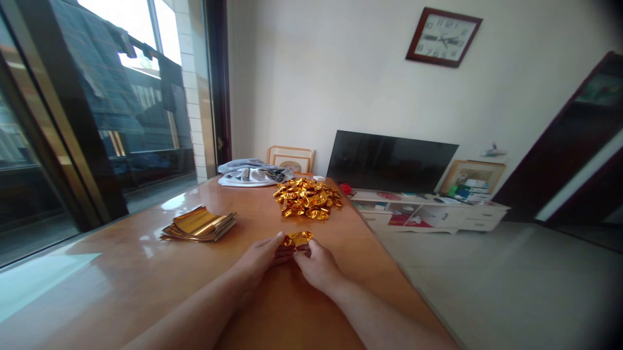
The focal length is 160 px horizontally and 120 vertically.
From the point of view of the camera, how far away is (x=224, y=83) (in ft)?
3.847

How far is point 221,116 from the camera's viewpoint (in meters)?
1.251

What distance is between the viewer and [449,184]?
200.8 cm

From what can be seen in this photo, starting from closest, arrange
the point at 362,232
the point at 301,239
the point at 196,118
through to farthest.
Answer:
the point at 301,239
the point at 362,232
the point at 196,118

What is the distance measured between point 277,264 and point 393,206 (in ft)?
6.474

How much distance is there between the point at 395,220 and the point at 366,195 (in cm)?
56.7

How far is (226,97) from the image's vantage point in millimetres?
1229

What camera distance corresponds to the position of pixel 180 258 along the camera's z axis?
35.9 cm

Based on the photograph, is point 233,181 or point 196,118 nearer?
point 233,181

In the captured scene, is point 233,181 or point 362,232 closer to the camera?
point 362,232

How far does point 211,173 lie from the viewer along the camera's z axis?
1458mm

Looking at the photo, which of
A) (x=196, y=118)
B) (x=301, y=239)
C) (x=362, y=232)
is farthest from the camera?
(x=196, y=118)

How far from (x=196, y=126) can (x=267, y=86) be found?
2.420 feet

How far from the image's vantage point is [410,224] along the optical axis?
1.799m

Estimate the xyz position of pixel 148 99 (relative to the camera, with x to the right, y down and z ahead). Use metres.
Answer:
(-3.442, -2.217, 3.266)

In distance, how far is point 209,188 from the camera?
59.67 inches

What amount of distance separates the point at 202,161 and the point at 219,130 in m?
0.435

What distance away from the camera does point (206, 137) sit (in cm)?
131.2

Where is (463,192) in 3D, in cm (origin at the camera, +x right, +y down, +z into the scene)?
(186.5, 21.8, 192.8)

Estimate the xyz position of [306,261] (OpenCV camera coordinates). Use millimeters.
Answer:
(-14, 218, 311)

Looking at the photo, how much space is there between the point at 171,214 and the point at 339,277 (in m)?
0.683

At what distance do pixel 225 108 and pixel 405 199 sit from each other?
2039mm
